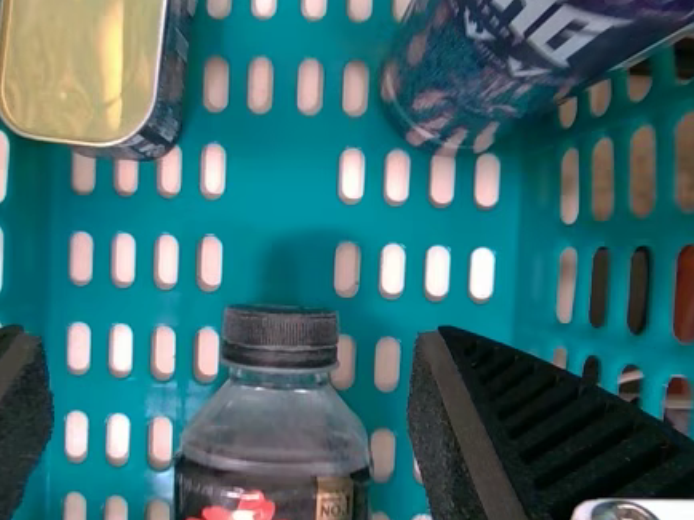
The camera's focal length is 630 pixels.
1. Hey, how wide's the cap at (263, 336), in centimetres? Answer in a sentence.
In reality, the cap at (263, 336) is 1.9 cm wide.
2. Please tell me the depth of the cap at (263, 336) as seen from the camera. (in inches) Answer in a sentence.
From the viewpoint of this photo, the cap at (263, 336) is 7.8 in away.
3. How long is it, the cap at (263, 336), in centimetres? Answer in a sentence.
The estimated length of the cap at (263, 336) is 3.9 cm.
